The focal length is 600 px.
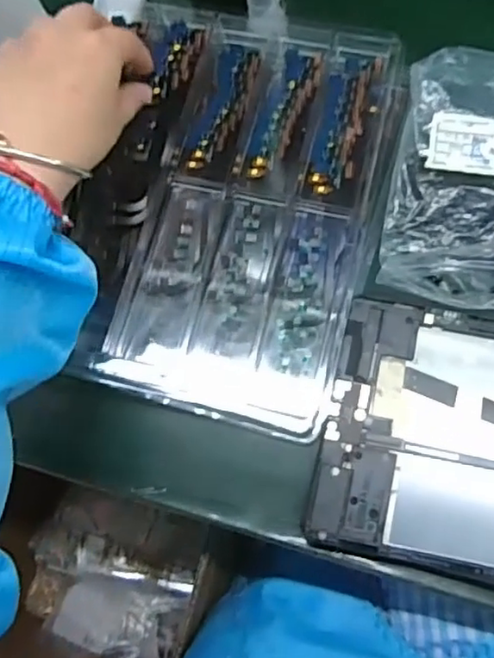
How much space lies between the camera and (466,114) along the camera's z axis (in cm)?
38.4

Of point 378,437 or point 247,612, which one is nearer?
point 378,437

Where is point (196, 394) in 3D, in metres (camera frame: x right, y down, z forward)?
(-0.029, 0.042, 0.383)

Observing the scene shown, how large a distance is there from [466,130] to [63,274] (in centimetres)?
26.7

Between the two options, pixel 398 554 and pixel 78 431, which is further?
pixel 78 431

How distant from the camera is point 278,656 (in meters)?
0.464

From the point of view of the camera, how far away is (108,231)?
402 mm

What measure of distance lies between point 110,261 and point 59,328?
0.071 meters

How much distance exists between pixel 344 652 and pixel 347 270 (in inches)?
11.67

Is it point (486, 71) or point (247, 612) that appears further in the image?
point (247, 612)

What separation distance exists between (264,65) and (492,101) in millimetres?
161

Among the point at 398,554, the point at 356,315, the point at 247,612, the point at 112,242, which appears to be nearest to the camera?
the point at 398,554

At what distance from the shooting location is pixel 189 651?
1.664 ft

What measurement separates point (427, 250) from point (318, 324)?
0.094 m

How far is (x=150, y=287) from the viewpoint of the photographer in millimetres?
388

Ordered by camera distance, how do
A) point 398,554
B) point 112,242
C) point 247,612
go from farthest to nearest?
1. point 247,612
2. point 112,242
3. point 398,554

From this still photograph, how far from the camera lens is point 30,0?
0.426 metres

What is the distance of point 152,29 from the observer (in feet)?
1.457

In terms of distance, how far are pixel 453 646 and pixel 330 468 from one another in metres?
0.206

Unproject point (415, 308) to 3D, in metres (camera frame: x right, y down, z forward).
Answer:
(0.106, -0.013, 0.361)

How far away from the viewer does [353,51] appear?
41.8 centimetres

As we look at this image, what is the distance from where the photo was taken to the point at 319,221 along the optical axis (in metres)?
0.385

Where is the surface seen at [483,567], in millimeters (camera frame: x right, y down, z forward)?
(132, 133, 313)
